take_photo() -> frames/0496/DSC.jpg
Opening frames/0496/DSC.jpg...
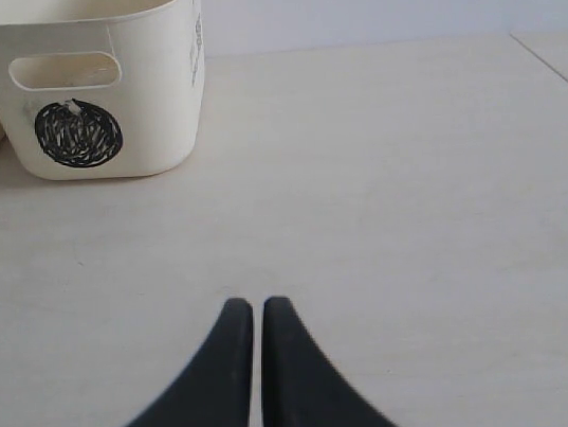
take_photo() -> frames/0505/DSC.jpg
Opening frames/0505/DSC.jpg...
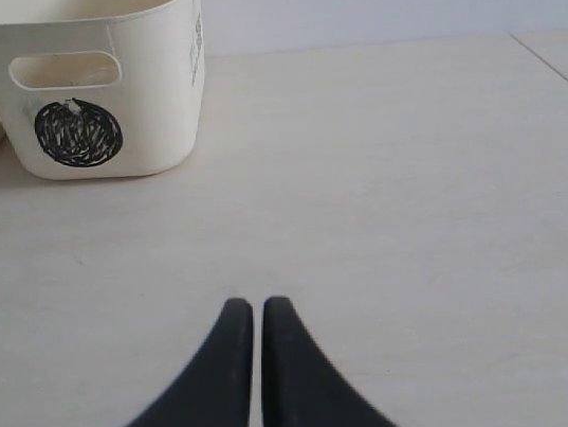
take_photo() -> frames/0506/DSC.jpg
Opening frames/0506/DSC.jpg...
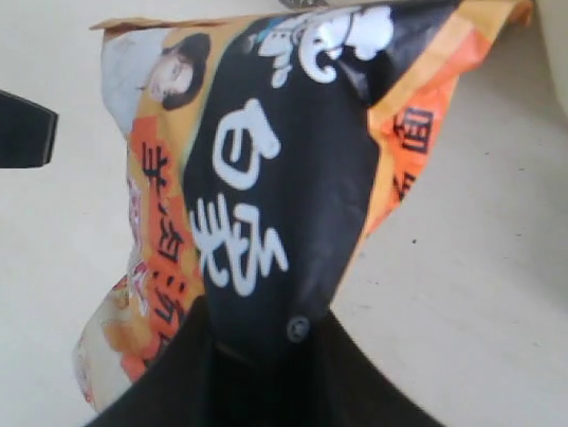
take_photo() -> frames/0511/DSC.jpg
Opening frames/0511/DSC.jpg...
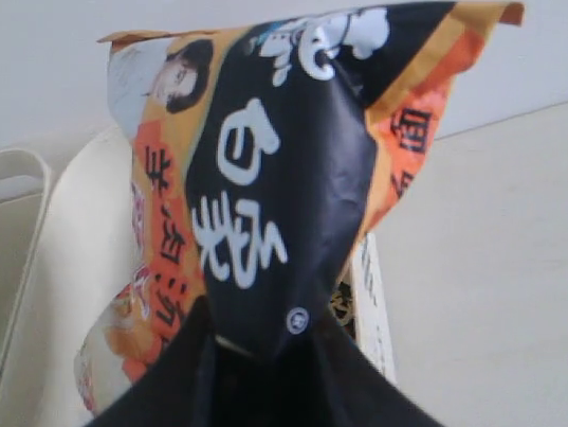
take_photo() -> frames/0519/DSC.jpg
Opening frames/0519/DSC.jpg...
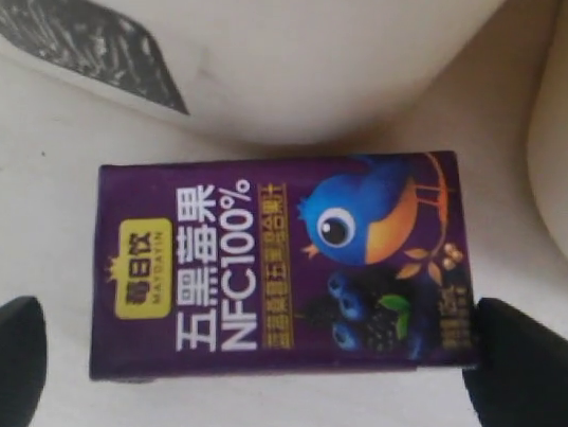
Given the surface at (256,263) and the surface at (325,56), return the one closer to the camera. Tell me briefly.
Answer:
The surface at (325,56) is in front.
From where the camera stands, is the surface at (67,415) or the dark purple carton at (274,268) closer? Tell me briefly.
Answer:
Pretty sure it's the dark purple carton at (274,268).
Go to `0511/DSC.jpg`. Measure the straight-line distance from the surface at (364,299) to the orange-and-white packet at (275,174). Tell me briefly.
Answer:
About 17.9 centimetres apart.
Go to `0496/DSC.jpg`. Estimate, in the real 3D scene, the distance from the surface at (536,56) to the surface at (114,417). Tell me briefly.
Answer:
Roughly 59.0 centimetres in a straight line.
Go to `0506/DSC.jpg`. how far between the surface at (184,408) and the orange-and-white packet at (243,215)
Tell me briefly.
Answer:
It's about 3.0 centimetres.
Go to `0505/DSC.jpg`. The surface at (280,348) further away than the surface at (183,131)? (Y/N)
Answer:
N
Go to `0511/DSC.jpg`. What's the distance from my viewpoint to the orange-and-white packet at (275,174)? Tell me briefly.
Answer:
Roughly 8.2 centimetres from the viewpoint.
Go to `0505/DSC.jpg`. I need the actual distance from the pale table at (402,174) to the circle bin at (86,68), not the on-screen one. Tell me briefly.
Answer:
Roughly 30.5 centimetres in a straight line.
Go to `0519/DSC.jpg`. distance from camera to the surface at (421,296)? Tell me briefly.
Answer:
Roughly 11.4 centimetres.
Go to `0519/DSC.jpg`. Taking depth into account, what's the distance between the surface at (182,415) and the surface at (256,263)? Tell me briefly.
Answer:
Somewhere around 5.6 centimetres.
